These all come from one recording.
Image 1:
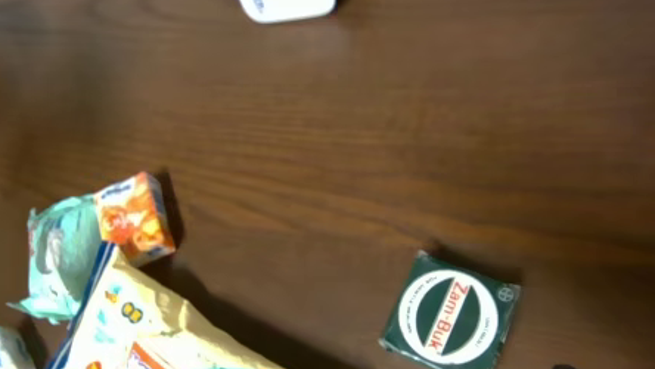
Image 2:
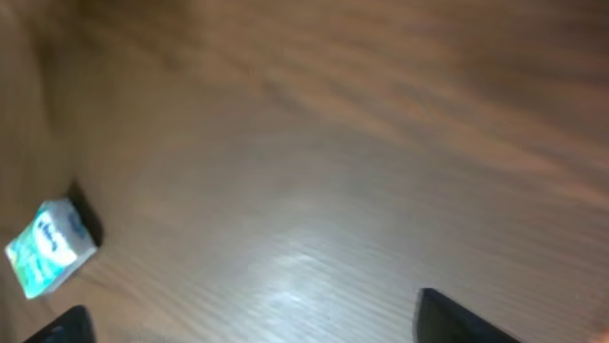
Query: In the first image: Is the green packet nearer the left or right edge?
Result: right
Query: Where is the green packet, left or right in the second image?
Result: left
